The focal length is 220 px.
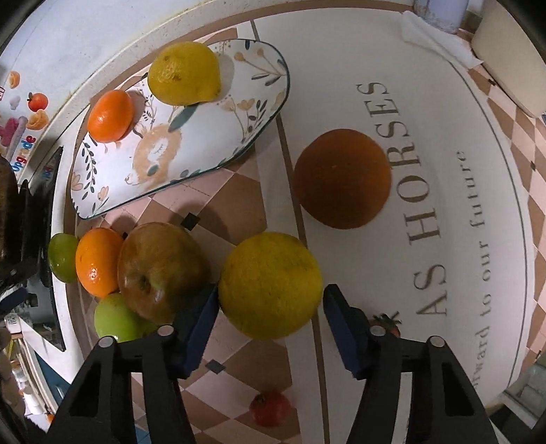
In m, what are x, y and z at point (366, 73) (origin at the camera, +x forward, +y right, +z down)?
(0.151, 0.086, -0.138)

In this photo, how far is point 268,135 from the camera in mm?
158

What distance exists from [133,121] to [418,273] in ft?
1.005

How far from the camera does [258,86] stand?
0.156m

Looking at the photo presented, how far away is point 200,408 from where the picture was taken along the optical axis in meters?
0.136

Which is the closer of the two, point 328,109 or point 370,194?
point 370,194

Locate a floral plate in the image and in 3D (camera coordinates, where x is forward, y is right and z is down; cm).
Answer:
[208, 141], at (16.0, -5.1, -6.5)

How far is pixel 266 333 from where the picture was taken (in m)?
0.094

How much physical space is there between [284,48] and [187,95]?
117 millimetres

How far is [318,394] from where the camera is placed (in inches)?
4.77

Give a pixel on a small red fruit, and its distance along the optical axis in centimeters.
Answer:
[270, 408], 10.7 centimeters

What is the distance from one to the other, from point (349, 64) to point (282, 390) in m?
0.286

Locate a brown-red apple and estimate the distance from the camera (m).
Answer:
(160,270), 0.103 m

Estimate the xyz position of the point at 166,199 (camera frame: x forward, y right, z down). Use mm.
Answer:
(170, -91, -20)

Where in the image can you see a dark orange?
[342,178]

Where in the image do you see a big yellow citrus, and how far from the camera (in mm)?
(270,286), 91 mm

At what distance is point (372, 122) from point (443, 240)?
0.341 ft

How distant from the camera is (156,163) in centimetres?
17.0

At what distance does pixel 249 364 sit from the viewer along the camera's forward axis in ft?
0.444

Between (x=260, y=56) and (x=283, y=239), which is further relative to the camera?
(x=260, y=56)

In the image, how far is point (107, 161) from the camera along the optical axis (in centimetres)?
19.1

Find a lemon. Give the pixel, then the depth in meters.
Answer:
[185,72], 0.126 meters

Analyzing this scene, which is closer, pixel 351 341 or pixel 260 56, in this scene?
pixel 351 341
